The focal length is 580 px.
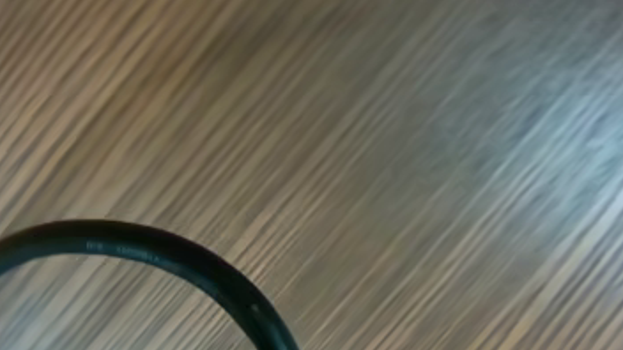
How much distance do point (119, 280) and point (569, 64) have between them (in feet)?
0.458

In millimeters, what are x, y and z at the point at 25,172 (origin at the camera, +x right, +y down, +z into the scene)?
(-71, -1, 140)

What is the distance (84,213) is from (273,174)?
5.0cm

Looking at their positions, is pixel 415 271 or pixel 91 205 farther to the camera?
pixel 415 271

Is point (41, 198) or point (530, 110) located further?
point (530, 110)

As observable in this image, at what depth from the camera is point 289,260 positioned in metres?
0.159

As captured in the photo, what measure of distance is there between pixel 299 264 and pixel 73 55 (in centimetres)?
8.0

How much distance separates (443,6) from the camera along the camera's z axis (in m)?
0.157

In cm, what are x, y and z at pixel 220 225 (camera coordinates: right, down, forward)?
(-2.4, 1.4, 15.3)

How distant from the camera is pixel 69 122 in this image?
0.462 ft

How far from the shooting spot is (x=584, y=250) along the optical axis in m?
0.179

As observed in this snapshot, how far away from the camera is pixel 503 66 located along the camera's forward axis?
0.536ft

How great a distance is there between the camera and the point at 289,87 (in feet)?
0.496

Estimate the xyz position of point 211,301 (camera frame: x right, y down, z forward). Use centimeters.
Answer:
(-2.7, 3.5, 15.6)

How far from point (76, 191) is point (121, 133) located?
0.73 inches

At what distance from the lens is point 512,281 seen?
175 mm

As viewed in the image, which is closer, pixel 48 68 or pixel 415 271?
pixel 48 68

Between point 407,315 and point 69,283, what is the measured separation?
0.095 metres

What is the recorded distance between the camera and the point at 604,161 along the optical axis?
0.574 feet

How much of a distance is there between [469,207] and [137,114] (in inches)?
3.79

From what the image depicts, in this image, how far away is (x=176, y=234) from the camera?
0.491 ft
